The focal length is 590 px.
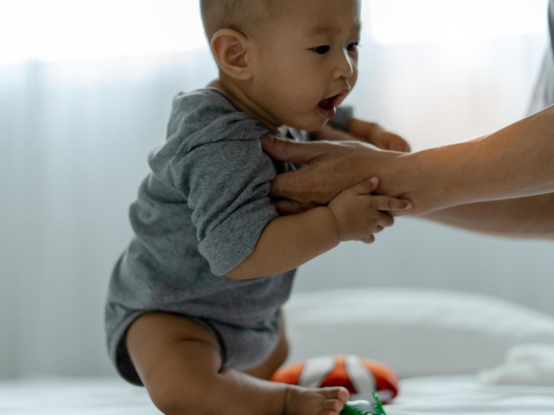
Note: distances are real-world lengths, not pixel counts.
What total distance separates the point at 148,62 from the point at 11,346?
3.24 ft

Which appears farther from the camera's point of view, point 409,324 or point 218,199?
point 409,324

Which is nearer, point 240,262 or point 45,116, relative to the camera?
point 240,262

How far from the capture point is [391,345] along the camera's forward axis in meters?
1.33

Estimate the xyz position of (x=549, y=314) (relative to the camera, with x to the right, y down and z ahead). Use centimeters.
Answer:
(87, 34, 190)

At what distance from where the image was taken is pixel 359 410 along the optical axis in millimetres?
750

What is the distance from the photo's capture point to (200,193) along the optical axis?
706 millimetres

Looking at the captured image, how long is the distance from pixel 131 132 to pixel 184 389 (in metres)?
1.26

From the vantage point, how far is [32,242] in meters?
1.86

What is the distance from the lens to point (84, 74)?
6.05 feet

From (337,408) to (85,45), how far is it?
146 cm

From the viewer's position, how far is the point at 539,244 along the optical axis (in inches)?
74.5

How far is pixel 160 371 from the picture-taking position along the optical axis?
79 cm

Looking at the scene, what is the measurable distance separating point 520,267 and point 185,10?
1.32 m

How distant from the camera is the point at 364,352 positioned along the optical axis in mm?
1340

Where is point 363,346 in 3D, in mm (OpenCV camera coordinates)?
(196, 314, 1343)

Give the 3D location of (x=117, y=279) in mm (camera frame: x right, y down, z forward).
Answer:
(-258, 116, 955)

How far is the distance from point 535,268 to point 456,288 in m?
0.25

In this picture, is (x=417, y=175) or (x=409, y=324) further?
(x=409, y=324)

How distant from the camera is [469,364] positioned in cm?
128

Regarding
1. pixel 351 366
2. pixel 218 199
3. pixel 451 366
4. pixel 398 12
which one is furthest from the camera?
pixel 398 12

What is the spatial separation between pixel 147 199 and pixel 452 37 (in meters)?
1.30

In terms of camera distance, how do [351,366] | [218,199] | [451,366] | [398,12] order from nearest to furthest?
[218,199] < [351,366] < [451,366] < [398,12]
